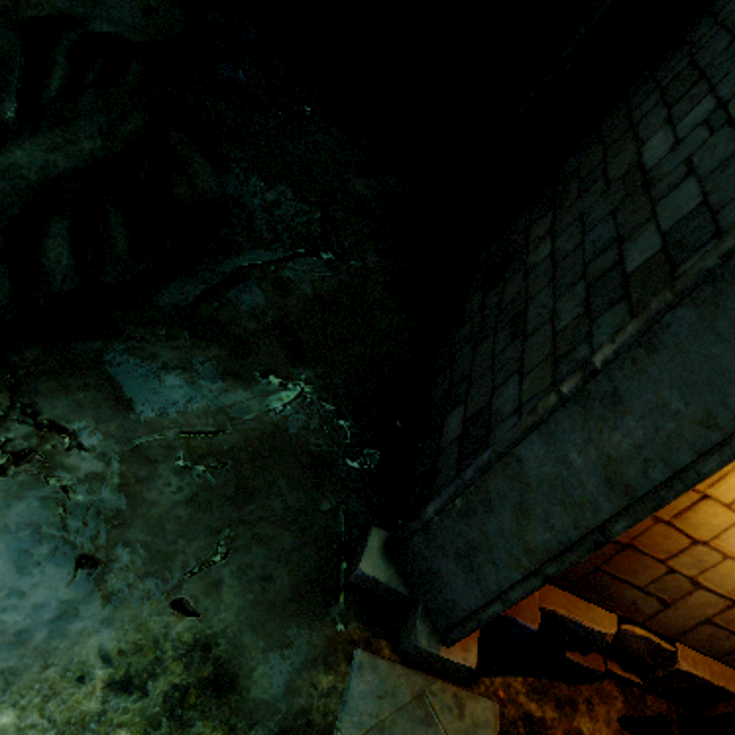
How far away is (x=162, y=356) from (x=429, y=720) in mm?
3126

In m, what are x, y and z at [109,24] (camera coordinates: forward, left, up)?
(3.61, 1.36, 1.85)

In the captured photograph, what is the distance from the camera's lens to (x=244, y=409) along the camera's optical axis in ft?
15.9

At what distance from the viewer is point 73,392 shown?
14.2ft

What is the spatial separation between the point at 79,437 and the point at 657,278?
3651 millimetres

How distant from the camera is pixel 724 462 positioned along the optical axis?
8.71 ft

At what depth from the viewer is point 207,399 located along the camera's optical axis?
476 cm

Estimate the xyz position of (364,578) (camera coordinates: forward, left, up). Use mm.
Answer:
(4244, -3, -1413)

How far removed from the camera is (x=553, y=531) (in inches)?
133

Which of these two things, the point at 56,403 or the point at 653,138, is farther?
the point at 653,138

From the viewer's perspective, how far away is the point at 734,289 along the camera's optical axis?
2.59m

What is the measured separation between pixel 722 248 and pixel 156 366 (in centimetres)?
381

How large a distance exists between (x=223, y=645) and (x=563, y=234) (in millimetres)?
3986

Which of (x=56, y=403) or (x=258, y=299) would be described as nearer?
(x=56, y=403)

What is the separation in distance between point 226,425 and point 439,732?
97.5 inches

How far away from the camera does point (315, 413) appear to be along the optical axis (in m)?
5.12

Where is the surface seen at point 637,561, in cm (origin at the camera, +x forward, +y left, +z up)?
(408, -185, -132)

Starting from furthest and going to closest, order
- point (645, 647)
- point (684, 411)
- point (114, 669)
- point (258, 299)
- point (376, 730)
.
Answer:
1. point (258, 299)
2. point (645, 647)
3. point (376, 730)
4. point (114, 669)
5. point (684, 411)

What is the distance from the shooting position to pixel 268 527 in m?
4.30

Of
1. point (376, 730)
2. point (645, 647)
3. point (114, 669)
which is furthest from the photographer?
point (645, 647)

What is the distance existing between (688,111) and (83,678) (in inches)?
207

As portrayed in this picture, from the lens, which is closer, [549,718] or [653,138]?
[549,718]

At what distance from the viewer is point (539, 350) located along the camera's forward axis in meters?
4.41
